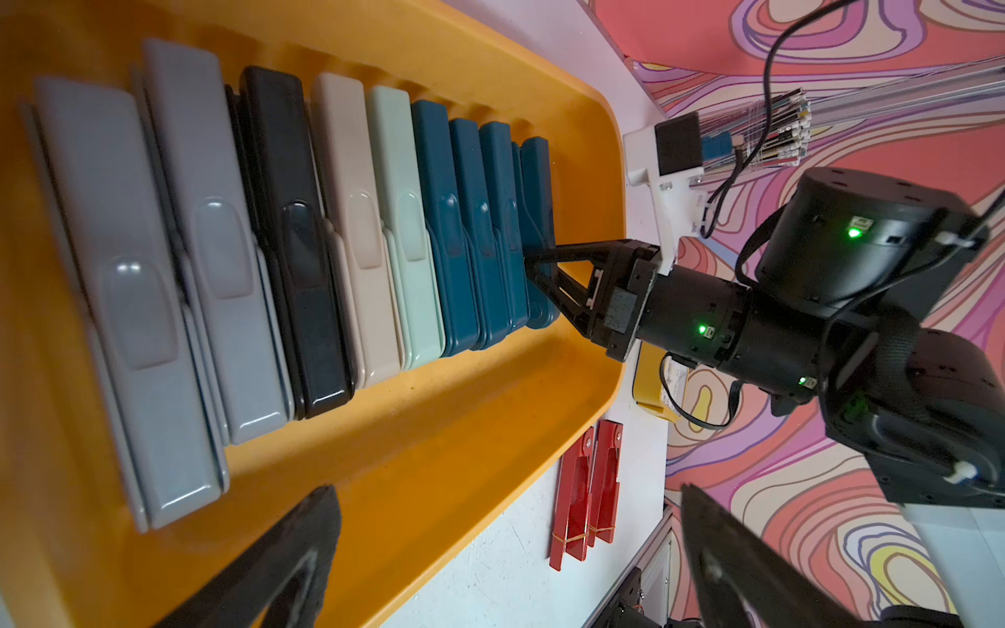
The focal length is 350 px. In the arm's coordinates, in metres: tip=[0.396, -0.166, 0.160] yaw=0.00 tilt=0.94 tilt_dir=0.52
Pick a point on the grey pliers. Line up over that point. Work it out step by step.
Grey pliers: pixel (136, 305)
Going straight down, the gripper lands at: (325, 414)
Error right in the image ≈ -0.060 m
Error up in the image ≈ 0.050 m
Image right, in the arm's axes = (cos(yaw), sin(yaw)) = (cos(0.00), sin(0.00)) = (1.000, 0.000)
Image up, in the arm's axes = (-sin(yaw), cos(yaw)) = (0.000, 1.000)
Move = error right × image right + error up × image up = -0.060 × (1.000, 0.000) + 0.050 × (0.000, 1.000) = (-0.060, 0.050) m
Goal = tip + move = (0.396, -0.166) + (-0.060, 0.050) = (0.336, -0.116) m
Length of the move = √((-0.060)² + 0.050²) = 0.078 m
Already lined up (within 0.02 m)? 0.078 ≥ 0.02, so no
